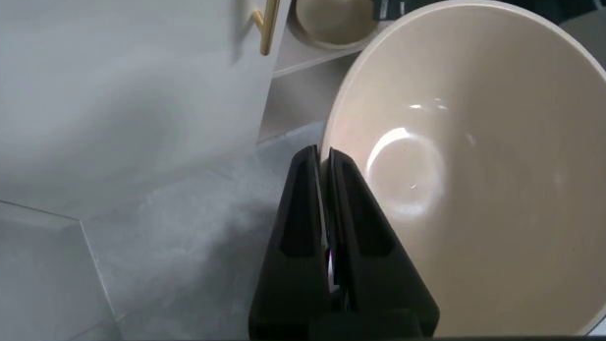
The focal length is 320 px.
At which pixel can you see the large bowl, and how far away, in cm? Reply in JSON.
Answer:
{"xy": [468, 171], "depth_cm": 17.3}

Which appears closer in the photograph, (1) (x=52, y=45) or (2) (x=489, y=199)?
(2) (x=489, y=199)

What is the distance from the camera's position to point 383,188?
16.8cm

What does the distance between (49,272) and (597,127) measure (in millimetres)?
724

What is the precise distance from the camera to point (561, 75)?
145mm

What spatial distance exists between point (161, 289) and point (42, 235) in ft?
1.010

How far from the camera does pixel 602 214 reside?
5.52 inches

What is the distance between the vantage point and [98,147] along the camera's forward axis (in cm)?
42.3

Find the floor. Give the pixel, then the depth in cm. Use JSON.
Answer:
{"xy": [162, 239], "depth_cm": 79.8}

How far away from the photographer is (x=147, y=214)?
793 mm

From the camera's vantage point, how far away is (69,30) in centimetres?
23.5

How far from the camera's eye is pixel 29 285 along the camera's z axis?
0.477 meters

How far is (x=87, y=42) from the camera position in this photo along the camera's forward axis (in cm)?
25.2

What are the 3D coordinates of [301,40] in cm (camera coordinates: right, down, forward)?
(-0.3, -21.7, 54.1)

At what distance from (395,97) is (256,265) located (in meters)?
0.780

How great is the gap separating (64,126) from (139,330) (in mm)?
619

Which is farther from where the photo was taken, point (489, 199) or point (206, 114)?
point (206, 114)

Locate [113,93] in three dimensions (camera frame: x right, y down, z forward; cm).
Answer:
(-19.7, -8.0, 33.0)
